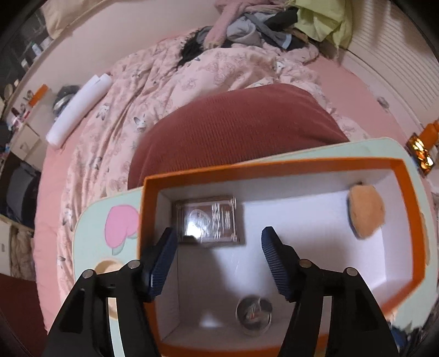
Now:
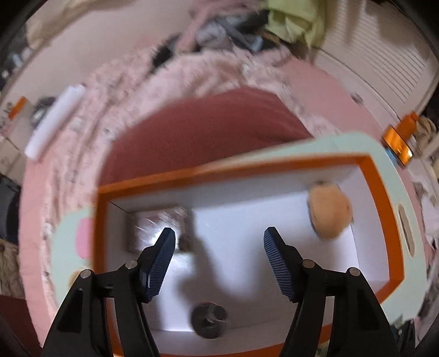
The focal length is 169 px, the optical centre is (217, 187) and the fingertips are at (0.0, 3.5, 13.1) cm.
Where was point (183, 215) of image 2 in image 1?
[234, 206]
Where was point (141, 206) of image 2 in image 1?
[189, 196]
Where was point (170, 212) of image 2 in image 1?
[220, 203]
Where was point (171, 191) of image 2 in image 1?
[219, 183]
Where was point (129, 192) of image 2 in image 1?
[177, 183]
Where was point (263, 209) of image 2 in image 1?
[307, 205]
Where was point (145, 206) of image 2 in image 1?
[193, 196]
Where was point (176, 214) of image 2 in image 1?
[228, 205]
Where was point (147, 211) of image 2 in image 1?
[195, 201]
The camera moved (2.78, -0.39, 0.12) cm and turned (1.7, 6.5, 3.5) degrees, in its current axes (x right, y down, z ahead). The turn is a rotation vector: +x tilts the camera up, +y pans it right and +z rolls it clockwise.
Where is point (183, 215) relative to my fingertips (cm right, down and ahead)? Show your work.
Same point in image 1: (234, 206)
Lens distortion: small
With the camera's turn undone = (234, 206) rotated by (-1.7, -6.5, -3.5) degrees = (216, 210)
Parallax in x = 216 - 183 = 33 px
Pixels from centre = 216 - 217 = -1 px
Depth = (focal length × move right - pixels from centre × move ahead) / parallax = (169 × 2.78 - (-1) × 0.12) / 33 = (469.82 - (-0.12)) / 33 = 469.94 / 33 = 14.2 cm
Right of the camera ≈ -3.0 cm
Down from the camera ≈ 2.4 cm
Offset = (right, down, depth) - fingertips = (-3.0, 2.4, 14.2) - (0.0, 3.5, 13.1) = (-3.0, -1.1, 1.1) cm
Is that point where the fingertips would close? maybe
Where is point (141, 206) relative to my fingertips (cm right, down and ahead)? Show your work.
Same point in image 1: (189, 196)
Lens distortion: too large to triangulate
Depth by eye ≈ 13.2 cm
Right of the camera ≈ -6.4 cm
Down from the camera ≈ 1.6 cm
Offset = (right, down, depth) - fingertips = (-6.4, 1.6, 13.2) - (0.0, 3.5, 13.1) = (-6.4, -1.9, 0.1) cm
Is that point where the fingertips would close? no
